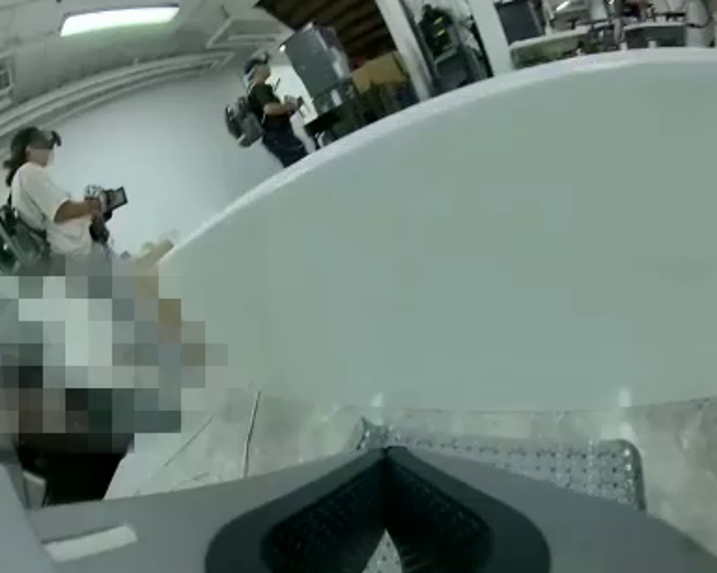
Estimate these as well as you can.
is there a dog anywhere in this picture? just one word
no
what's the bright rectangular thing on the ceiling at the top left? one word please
light
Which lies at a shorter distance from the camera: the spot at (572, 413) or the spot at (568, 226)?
spot at (568, 226)
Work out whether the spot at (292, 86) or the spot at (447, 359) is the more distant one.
spot at (292, 86)
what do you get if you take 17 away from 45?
it's 28
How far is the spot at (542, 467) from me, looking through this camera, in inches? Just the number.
14.8
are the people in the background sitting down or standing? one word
standing
